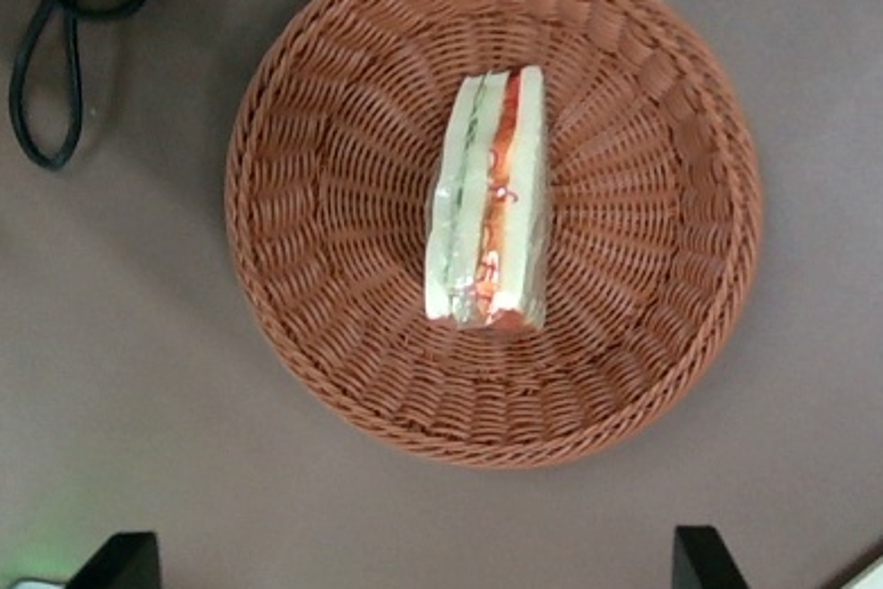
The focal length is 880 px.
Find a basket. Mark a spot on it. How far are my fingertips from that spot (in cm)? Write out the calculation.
Where the fingertips would meet: at (466, 531), depth ≈ 16.3 cm
Basket: at (352, 91), depth ≈ 51.2 cm
Ahead = object depth - fingertip depth = 51.2 - 16.3 = 34.9 cm
Right of the fingertips ≈ -9.2 cm
Down from the fingertips ≈ -14.4 cm
Distance = √(ahead² + right² + down²) = √(34.9² + (-9.2)² + (-14.4)²) = 38.9 cm
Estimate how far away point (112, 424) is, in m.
0.594
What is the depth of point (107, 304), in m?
0.573
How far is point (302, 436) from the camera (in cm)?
58.1
